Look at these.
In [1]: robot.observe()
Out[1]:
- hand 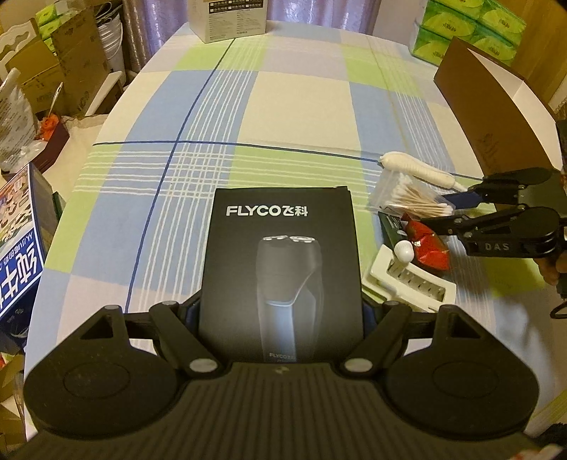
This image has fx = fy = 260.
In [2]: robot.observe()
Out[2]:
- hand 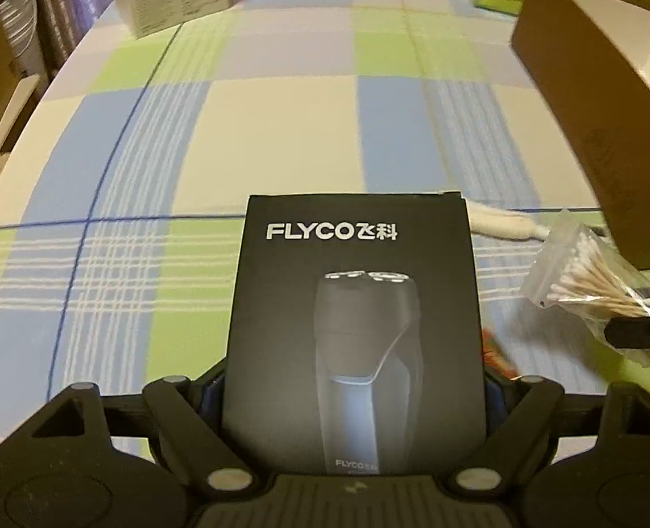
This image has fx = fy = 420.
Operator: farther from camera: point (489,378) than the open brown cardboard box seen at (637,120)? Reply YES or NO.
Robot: NO.
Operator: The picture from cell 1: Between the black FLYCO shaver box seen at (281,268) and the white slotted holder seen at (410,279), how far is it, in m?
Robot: Roughly 0.137 meters.
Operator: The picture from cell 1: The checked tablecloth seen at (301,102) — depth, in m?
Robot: 0.335 meters, roughly.
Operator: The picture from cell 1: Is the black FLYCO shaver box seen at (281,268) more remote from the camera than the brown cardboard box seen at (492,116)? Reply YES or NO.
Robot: NO.
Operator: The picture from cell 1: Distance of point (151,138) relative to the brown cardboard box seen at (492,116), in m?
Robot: About 0.479 meters, straight-line.
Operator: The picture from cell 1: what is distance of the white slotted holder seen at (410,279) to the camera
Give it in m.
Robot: 0.202 meters.
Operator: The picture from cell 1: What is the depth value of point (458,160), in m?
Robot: Its depth is about 0.317 meters.
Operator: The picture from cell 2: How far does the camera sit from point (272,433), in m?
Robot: 0.109 meters.
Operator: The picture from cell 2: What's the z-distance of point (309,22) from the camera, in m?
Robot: Looks like 0.460 meters.
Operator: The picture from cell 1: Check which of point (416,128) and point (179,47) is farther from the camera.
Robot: Farther: point (179,47)
